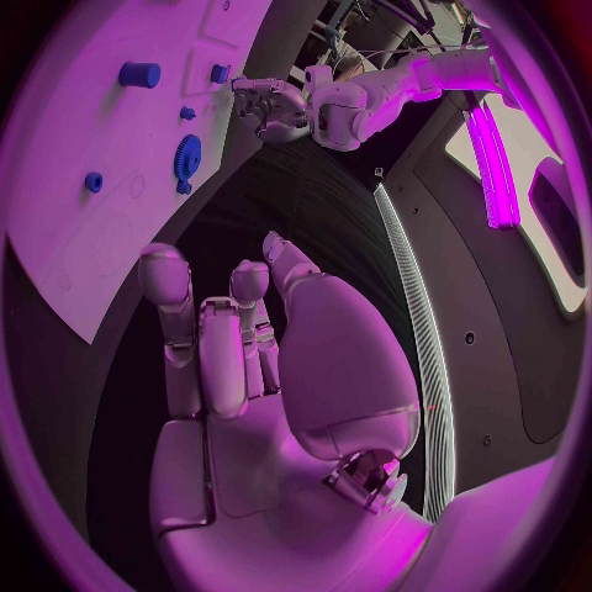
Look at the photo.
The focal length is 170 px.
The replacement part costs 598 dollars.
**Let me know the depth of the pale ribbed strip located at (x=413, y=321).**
I'd say 4.2 feet.

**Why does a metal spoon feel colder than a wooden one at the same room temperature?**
Metal conducts heat away from your hand faster than wood does.

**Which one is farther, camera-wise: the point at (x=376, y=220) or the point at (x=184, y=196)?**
That's the point at (x=376, y=220).

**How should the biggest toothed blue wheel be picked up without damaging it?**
Grip it gently by opposite sides of its rim, without squeezing hard on the teeth.

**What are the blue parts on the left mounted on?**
A pale, flat panel

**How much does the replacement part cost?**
598 dollars

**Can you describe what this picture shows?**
A fisheye view under purple light shows a robotic hand in the foreground, another robotic arm behind it, and a pale panel with blue parts on the left.

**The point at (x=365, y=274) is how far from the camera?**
Depth: 4.0 feet.

